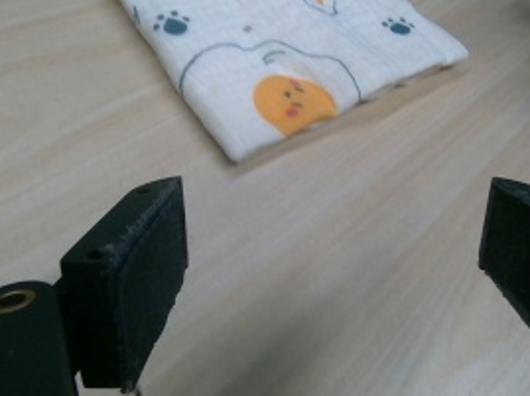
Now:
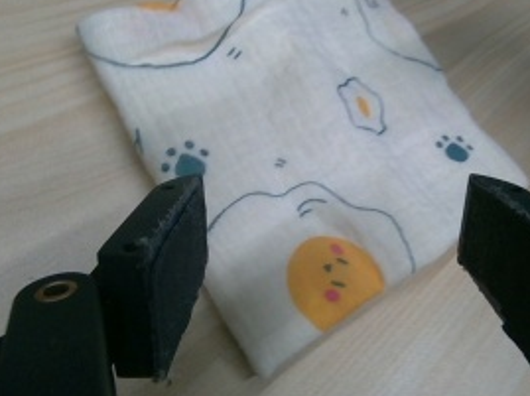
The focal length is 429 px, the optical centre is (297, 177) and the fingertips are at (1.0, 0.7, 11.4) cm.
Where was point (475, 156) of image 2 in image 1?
[417, 31]
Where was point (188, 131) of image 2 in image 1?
[173, 5]
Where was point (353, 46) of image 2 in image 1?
out of view
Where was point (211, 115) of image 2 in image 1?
out of view
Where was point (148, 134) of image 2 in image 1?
[143, 8]
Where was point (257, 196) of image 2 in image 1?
[229, 47]
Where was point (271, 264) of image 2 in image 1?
[241, 88]
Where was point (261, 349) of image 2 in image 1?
[232, 136]
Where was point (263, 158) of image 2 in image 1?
[233, 24]
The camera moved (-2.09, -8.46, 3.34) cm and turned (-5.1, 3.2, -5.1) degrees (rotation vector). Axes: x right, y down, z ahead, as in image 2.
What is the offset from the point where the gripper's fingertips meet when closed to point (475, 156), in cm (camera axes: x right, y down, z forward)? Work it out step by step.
Same point in image 1: (417, 31)
Lens distortion: small
With the camera's turn undone = (417, 31) rotated by (5.1, -3.2, 5.1) degrees = (410, 0)
Shift in y = 0 - 156 = -156 px
Pixels from centre = 0 - 177 = -177 px
Depth = (focal length * move down - pixels from centre * move ahead) / shift = (429 * (-8.46) - (-177) * 3.34) / (-156) = (-3629.34 - (-591.18)) / (-156) = -3038.16 / (-156) = 19.5 cm
Right of the camera = (x - centre x) * depth / focal length = (475 - 297) * 19.5 / 429 = 8.1 cm
Down from the camera = (y - centre y) * depth / focal length = (156 - 177) * 19.5 / 429 = -1.0 cm
From the fingertips = (right, down, depth) - fingertips = (8.1, -1.0, 19.5) - (1.0, 0.7, 11.4) = (7.1, -1.7, 8.1) cm
If I closed now, would that point be between the fingertips? no
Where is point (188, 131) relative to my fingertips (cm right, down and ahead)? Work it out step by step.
Same point in image 1: (173, 5)
Lens distortion: small
With the camera's turn undone = (173, 5) rotated by (5.1, -3.2, 5.1) degrees = (159, -57)
Shift in y = -57 - 131 = -188 px
Pixels from centre = -57 - 177 = -234 px
Depth = (focal length * move down - pixels from centre * move ahead) / shift = (429 * (-8.46) - (-234) * 3.34) / (-188) = (-3629.34 - (-781.56)) / (-188) = -2847.78 / (-188) = 15.1 cm
Right of the camera = (x - centre x) * depth / focal length = (188 - 297) * 15.1 / 429 = -3.8 cm
Down from the camera = (y - centre y) * depth / focal length = (131 - 177) * 15.1 / 429 = -1.6 cm
From the fingertips = (right, down, depth) - fingertips = (-3.8, -1.6, 15.1) - (1.0, 0.7, 11.4) = (-4.8, -2.3, 3.7) cm
If I closed now, would that point be between the fingertips? no
